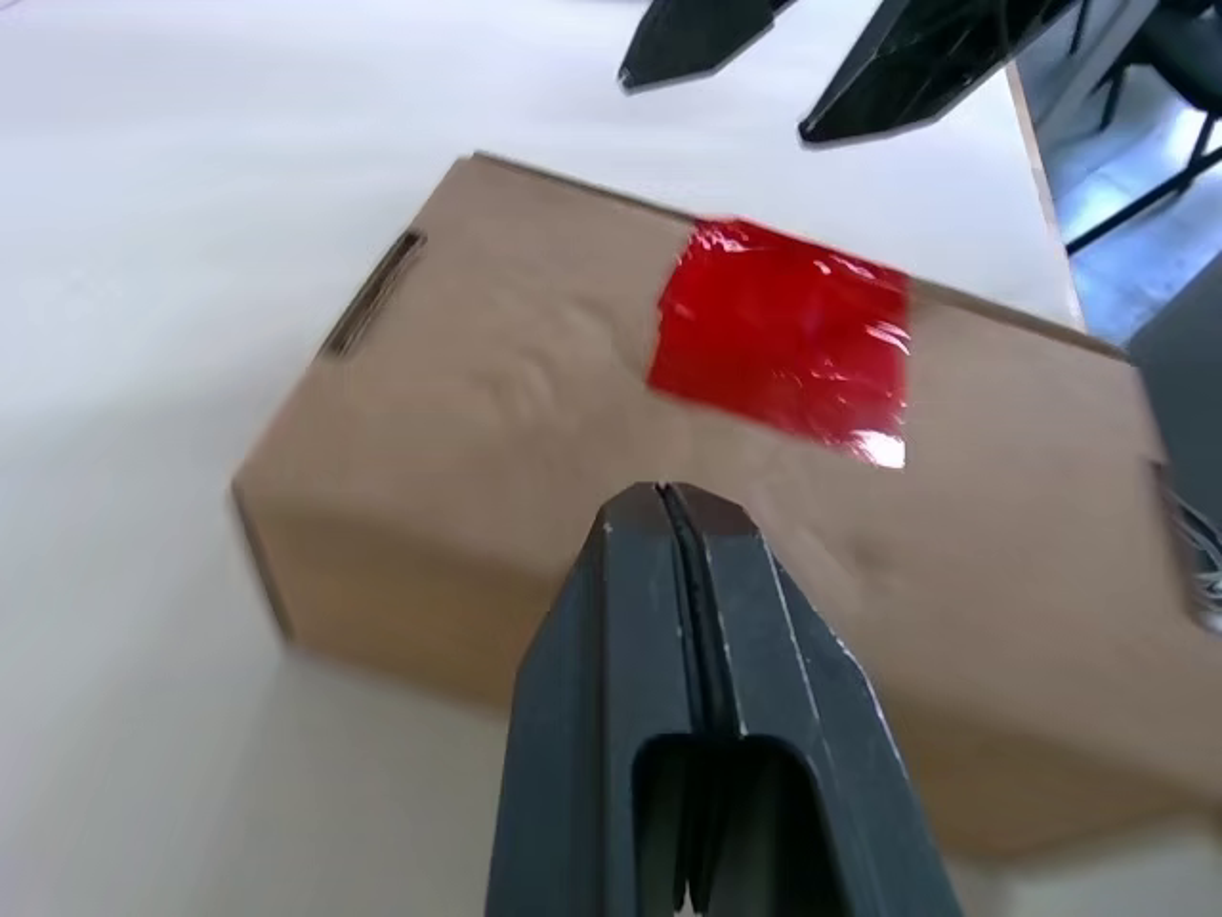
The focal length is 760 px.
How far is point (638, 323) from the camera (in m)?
0.142
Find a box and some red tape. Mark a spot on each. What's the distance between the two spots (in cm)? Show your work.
Box: pixel (401, 449), depth ≈ 11.7 cm
Red tape: pixel (783, 333), depth ≈ 14.6 cm
Offset in the image plane ≈ 7.0 cm
Depth offset = 14.6 - 11.7 = 2.9 cm
Distance = √(offset in the image plane² + depth offset²) = √(7.0² + 2.9²) = 7.6 cm
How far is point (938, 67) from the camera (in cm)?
15.7
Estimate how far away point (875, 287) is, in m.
0.157
